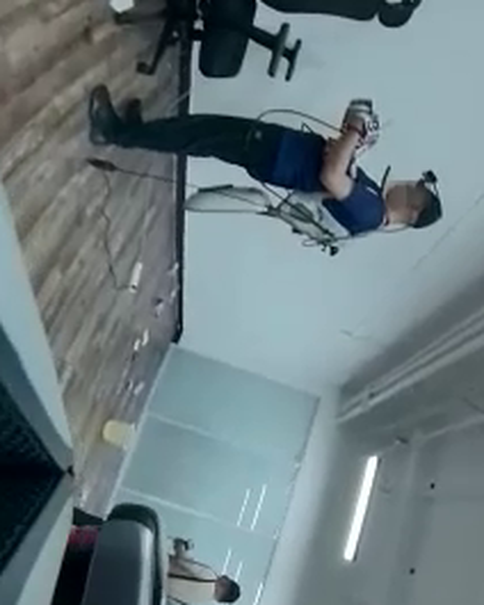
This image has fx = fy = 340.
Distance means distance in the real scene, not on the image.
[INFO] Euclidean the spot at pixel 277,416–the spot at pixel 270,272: 7 feet
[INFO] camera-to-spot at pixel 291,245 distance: 11 feet
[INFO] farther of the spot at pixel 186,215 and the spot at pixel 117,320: The spot at pixel 186,215
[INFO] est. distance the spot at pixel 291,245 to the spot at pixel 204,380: 8 feet
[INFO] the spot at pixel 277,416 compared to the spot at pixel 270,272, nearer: The spot at pixel 270,272
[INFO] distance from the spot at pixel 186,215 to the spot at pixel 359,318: 7 feet
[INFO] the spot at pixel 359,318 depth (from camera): 13 feet
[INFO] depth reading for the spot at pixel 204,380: 16 feet
